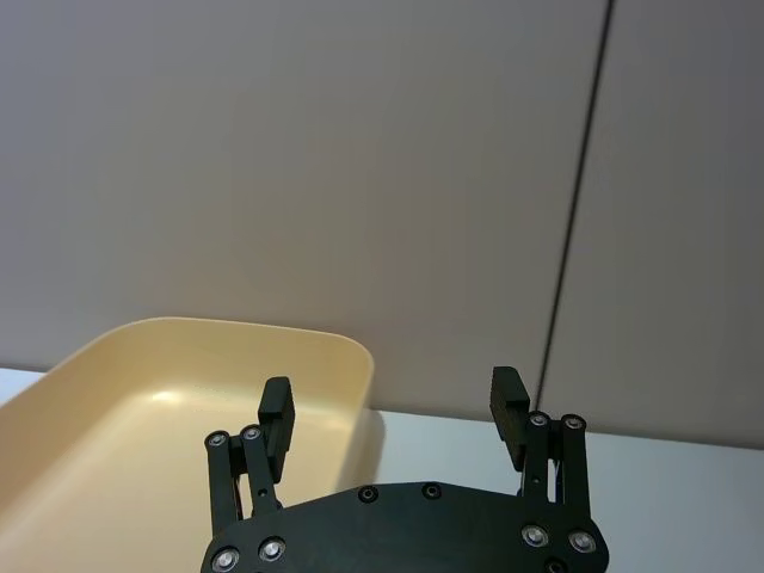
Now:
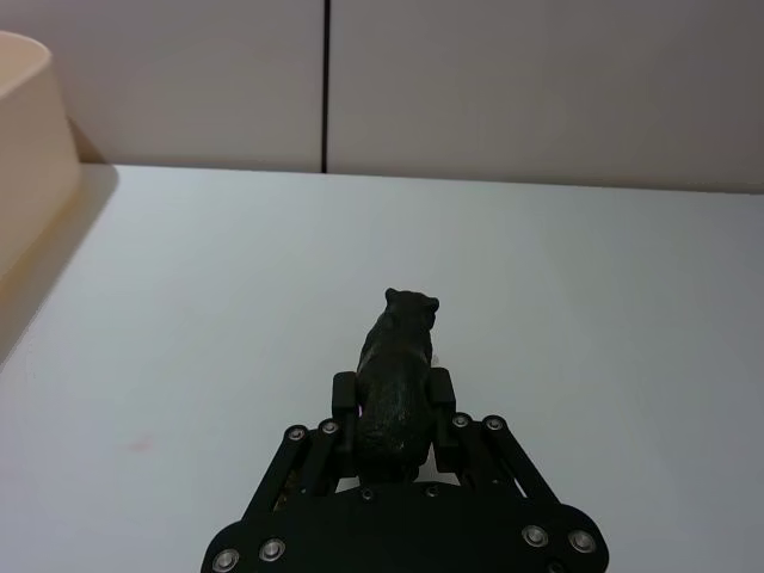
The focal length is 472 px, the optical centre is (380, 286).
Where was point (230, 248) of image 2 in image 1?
hidden
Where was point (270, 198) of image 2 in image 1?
[500, 456]
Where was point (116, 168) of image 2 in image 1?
[381, 415]
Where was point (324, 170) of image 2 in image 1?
hidden
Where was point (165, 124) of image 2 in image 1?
[420, 388]
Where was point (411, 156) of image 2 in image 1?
[613, 422]
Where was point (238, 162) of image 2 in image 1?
[468, 416]
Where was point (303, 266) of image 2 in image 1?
hidden
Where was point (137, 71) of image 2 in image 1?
[411, 357]
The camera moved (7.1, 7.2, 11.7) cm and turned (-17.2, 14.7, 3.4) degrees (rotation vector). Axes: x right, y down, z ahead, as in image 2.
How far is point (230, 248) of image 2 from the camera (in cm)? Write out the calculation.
Same point in image 1: hidden, so can't triangulate
Depth ~ 27.0 cm
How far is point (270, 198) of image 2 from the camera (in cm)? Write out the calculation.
Same point in image 1: (500, 456)
Lens distortion: small
Without the rotation = (500, 456) rotated by (17.2, -14.7, -3.4) degrees = (377, 301)
Shift in x = 377 - 270 = 107 px
Pixels from centre = 377 - 380 = -3 px
Depth = (focal length * move right - pixels from centre * move ahead) / shift = (472 * 7.1 - (-3) * 11.7) / 107 = (3351.2 - (-35.1)) / 107 = 3386.3 / 107 = 31.6 cm
